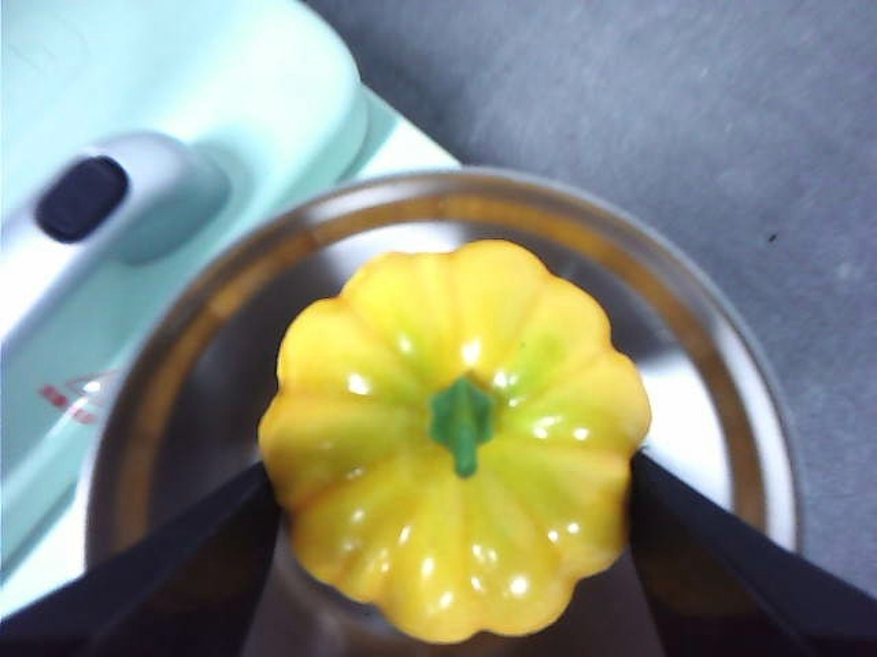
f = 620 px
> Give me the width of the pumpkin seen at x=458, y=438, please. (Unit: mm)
Roughly 66 mm.
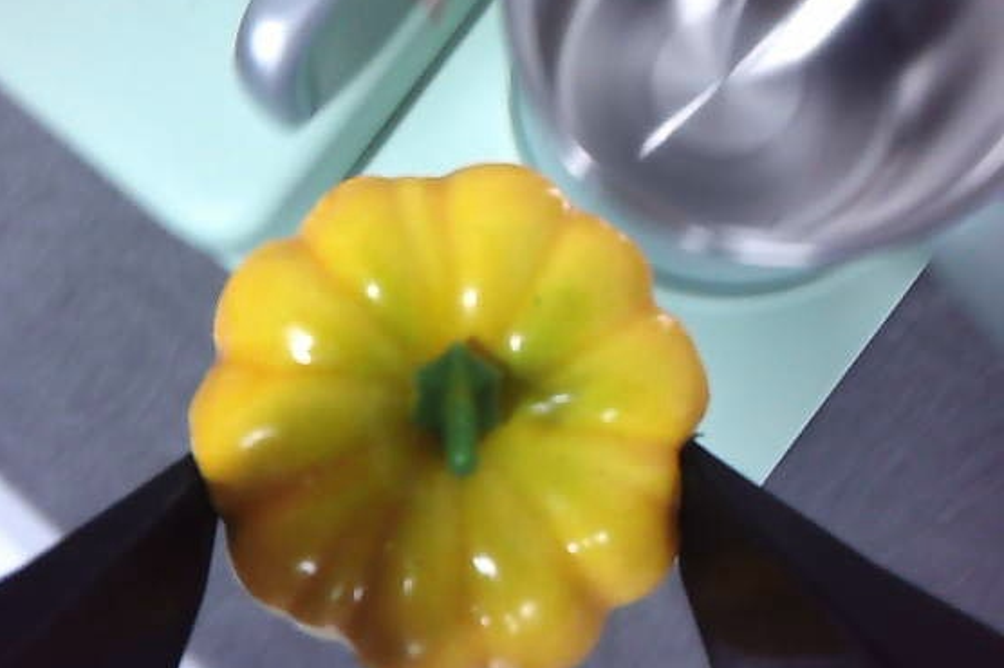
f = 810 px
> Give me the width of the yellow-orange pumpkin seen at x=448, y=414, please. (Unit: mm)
Roughly 68 mm.
